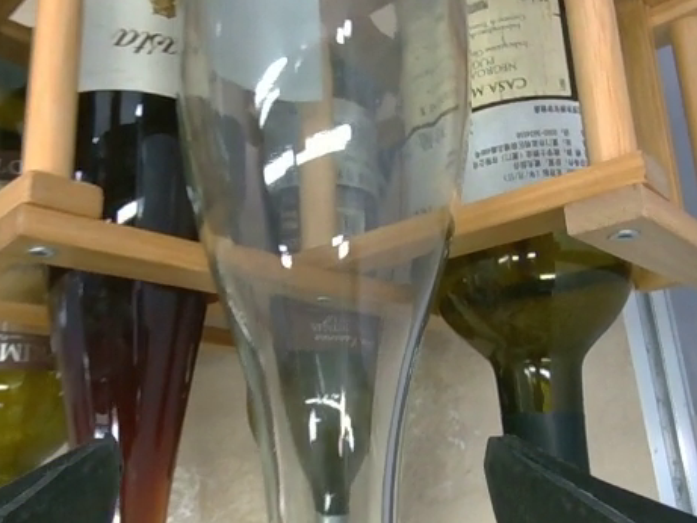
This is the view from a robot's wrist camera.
The distance between the lens and point 15,423 is 27.6 centimeters.
The z-distance from the camera to point 162,297 is 23.7 centimeters.
Seen from the camera, of point 501,123 and point 310,206 the further one is point 501,123.
